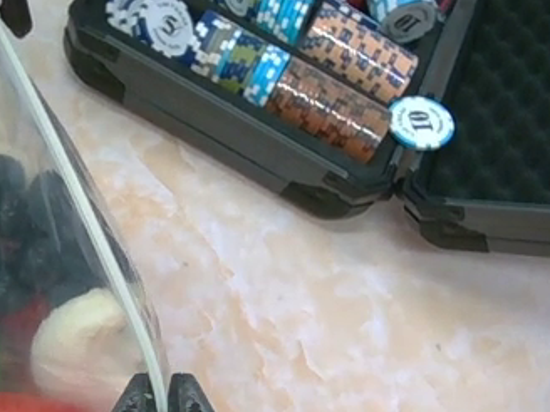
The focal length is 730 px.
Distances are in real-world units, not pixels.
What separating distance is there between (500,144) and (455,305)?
4.04 inches

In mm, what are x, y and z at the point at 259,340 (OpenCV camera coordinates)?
(-10, 77, 411)

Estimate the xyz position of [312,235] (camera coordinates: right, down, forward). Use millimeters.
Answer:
(22, 19, 460)

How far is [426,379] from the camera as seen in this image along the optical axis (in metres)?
0.440

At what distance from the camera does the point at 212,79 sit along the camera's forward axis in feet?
1.381

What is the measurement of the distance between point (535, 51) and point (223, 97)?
0.223 meters

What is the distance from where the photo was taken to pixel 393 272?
46.9 centimetres

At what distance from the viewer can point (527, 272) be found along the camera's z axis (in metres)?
0.511

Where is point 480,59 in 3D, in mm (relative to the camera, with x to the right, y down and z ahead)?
(134, -95, 514)

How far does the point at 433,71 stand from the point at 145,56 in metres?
0.190

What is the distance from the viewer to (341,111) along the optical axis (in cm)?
42.4

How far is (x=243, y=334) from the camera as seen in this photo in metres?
0.409

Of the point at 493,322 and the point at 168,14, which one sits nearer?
the point at 168,14

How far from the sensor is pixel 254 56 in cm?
41.8

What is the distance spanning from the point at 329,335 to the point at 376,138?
4.60 inches

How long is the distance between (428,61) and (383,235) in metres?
0.116

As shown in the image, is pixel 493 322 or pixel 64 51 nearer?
pixel 64 51

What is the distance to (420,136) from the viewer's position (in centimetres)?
44.7

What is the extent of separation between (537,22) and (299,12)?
0.181m

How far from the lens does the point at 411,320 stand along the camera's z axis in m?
0.456
